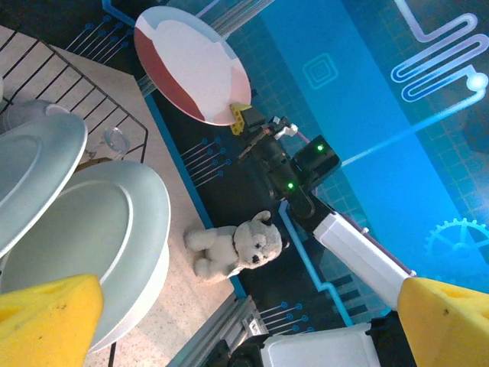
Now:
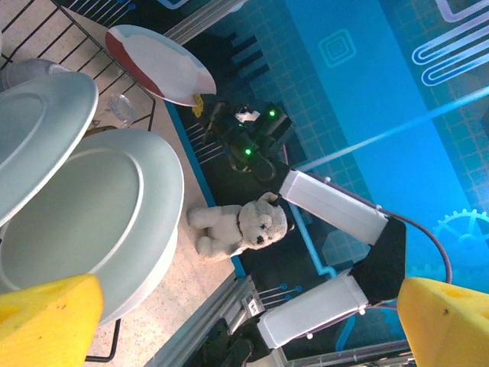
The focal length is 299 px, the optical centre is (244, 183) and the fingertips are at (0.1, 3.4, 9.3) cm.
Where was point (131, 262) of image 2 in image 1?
[122, 287]
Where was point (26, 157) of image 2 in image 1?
[22, 194]
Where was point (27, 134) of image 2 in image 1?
[24, 172]
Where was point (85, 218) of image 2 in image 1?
[79, 247]
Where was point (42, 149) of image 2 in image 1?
[36, 186]
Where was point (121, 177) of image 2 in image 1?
[113, 207]
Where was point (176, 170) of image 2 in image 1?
[162, 198]
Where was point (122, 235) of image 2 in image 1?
[113, 262]
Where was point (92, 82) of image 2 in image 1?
[82, 123]
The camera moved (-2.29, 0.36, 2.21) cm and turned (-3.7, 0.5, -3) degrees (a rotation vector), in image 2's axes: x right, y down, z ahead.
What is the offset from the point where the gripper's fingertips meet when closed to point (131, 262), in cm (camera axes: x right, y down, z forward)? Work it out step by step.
Match in image 1: (122, 287)
Lens distortion: small, but the parallax is too slight for a reliable depth
Depth by eye: about 26.4 cm
Right of the camera = (x - centre x) * depth / focal length = (131 - 244) * 26.4 / 299 = -10.0 cm
Down from the camera = (y - centre y) * depth / focal length = (262 - 183) * 26.4 / 299 = 7.0 cm
From the fingertips = (right, down, depth) - fingertips = (-10.0, 7.0, 26.4) - (0.1, 3.4, 9.3) = (-10.1, 3.6, 17.1) cm
Between the fingers? no
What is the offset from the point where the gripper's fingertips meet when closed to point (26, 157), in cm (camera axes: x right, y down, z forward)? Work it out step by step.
Match in image 1: (22, 194)
Lens distortion: small
Corrected for the turn = (22, 194) rotated by (3.7, -0.5, 3) degrees = (18, 163)
Disparity in x = 18 - 26 = -8 px, too small to triangulate
Depth by eye: about 20.0 cm
Right of the camera: about -14.8 cm
Down from the camera: about -1.8 cm
From the fingertips = (right, down, depth) - fingertips = (-14.8, -1.8, 20.0) - (0.1, 3.4, 9.3) = (-14.9, -5.2, 10.7) cm
Between the fingers? no
